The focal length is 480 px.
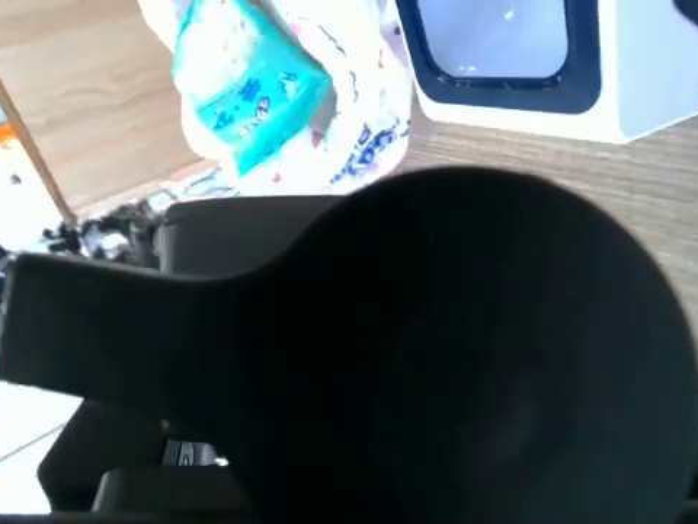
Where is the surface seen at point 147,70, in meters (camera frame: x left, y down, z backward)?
(0.284, -0.270, -0.647)

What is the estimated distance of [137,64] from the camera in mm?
638

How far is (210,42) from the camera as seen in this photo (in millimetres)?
409

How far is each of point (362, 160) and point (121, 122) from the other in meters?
0.491

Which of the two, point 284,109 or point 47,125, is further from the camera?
point 47,125

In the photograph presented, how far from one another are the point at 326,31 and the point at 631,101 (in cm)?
14.4

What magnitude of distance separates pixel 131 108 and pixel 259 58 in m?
0.362

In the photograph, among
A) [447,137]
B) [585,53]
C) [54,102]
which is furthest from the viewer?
[54,102]

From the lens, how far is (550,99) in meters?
0.170

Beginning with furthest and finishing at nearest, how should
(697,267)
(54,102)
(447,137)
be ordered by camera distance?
1. (54,102)
2. (447,137)
3. (697,267)

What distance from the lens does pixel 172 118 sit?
69.3 centimetres

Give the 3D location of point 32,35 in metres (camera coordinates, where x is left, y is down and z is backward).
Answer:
(0.396, -0.284, -0.560)

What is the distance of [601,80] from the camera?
0.153m

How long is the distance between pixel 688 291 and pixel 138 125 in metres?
0.673

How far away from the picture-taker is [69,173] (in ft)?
2.117

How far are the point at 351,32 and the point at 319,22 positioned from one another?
0.018m

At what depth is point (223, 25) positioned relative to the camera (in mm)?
403

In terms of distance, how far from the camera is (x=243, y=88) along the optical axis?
383mm

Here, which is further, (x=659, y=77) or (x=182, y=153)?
(x=182, y=153)

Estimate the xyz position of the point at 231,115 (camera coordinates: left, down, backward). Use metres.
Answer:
(0.098, -0.121, -0.389)

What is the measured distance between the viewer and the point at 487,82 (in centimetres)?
19.0

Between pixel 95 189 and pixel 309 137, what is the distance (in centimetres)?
43.4

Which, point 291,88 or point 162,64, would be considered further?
point 162,64
